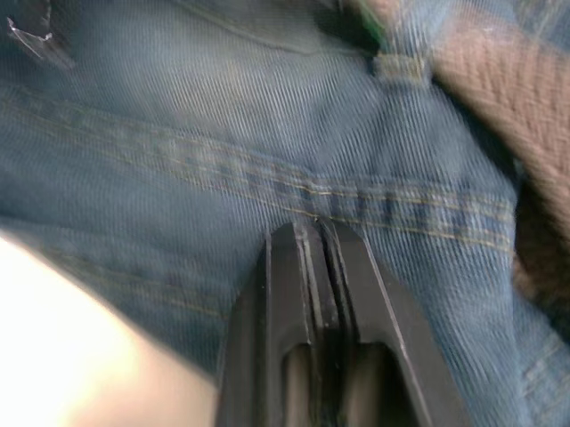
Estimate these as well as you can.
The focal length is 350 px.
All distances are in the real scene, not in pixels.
point-to-point distance the point at x=256, y=180–the point at x=139, y=121:
1.7 in.
estimated depth of the point at x=356, y=304:
2.4 in.
the point at x=465, y=129 distance from viewpoint:
3.6 in.
the point at x=356, y=304 to the point at x=160, y=307 straight line:
2.4 in.
the point at x=160, y=307 depth estimate:
3.8 in.
measured depth of the point at x=342, y=173:
3.8 in.
distance from camera to the point at x=256, y=180:
4.0 in.
distance from camera to the point at x=381, y=40:
3.9 in.
